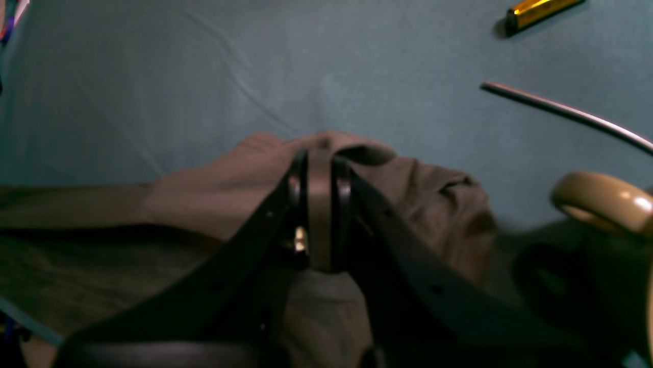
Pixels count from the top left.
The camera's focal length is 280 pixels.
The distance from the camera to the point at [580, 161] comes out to 0.170 m.
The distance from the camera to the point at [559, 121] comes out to 0.174 m.
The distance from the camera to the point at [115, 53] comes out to 0.352 m.
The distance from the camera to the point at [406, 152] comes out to 0.206 m.
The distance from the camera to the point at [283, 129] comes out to 0.249 m.
